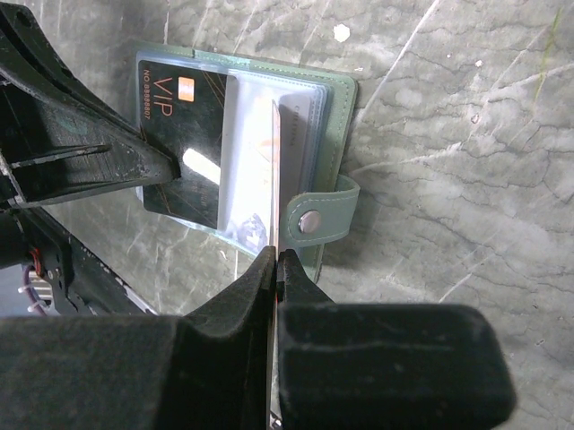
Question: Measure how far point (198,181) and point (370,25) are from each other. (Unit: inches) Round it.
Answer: 5 inches

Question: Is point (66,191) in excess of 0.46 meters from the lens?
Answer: no

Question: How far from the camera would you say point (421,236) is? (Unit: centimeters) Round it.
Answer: 14 centimeters

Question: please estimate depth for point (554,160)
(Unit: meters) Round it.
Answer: 0.11 meters

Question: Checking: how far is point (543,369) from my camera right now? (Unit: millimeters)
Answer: 128 millimeters

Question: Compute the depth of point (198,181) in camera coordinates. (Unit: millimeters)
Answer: 196 millimeters

